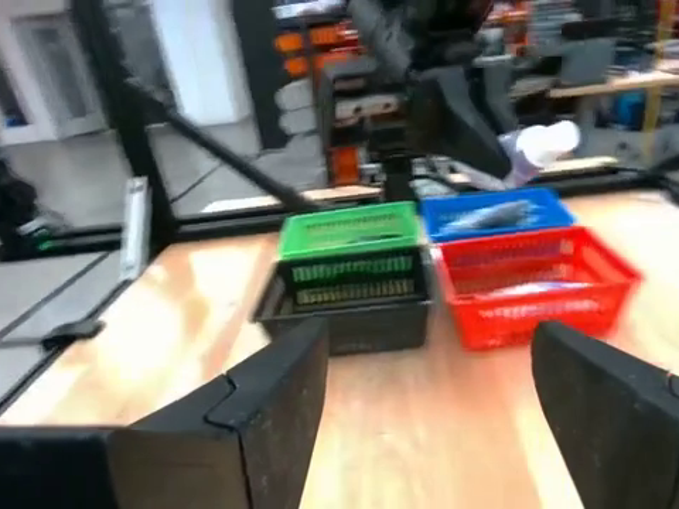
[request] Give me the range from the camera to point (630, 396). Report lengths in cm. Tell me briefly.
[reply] 6.5 cm from the camera.
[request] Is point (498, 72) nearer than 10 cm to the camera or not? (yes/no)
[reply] no
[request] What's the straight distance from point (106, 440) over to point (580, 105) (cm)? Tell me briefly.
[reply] Approximately 259.6 cm.
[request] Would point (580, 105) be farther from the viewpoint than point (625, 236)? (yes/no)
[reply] yes
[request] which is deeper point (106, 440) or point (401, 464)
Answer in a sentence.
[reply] I think point (401, 464).
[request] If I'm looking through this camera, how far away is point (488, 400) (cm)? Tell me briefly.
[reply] Around 32.1 cm.
